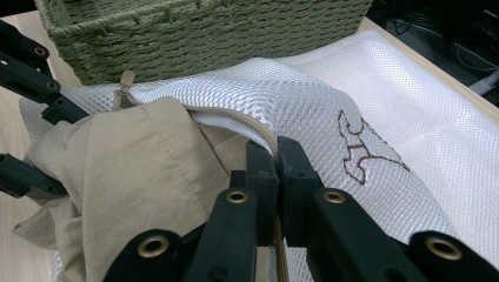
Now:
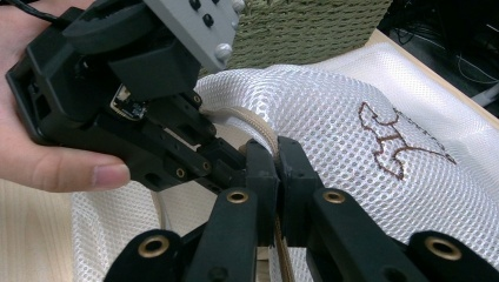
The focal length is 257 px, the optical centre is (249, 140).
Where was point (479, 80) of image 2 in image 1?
[478, 67]
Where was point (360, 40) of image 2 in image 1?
[349, 29]
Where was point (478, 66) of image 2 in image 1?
[477, 53]
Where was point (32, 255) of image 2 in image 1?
[18, 257]
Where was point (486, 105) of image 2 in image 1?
[486, 92]
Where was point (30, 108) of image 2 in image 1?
out of view
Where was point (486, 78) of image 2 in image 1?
[486, 65]
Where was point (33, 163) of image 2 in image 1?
out of view
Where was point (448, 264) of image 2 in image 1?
on the gripper
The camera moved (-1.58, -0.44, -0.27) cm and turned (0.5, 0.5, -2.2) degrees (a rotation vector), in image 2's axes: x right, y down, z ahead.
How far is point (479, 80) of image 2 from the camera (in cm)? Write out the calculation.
Same point in image 1: (478, 67)
Lens distortion: small
Corrected for the turn = (478, 67) rotated by (-0.5, -0.5, 2.2) degrees = (476, 79)
Parallax in x = 476 − 479 = -3 px, too small to triangulate
Depth ≈ 136.1 cm
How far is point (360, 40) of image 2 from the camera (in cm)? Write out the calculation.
Same point in image 1: (349, 29)
Lens distortion: small
Corrected for the turn = (349, 29) rotated by (-0.5, -0.5, 2.2) degrees = (350, 36)
Parallax in x = 350 − 360 = -10 px
Pixels from centre = 350 − 249 = 101 px
Depth = (focal length × move right − pixels from centre × move ahead) ÷ parallax = (257 × (-1.58) − 101 × (-0.27)) ÷ (-10) = (-406.06 − (-27.27)) ÷ (-10) = -378.79 ÷ (-10) = 37.9 cm
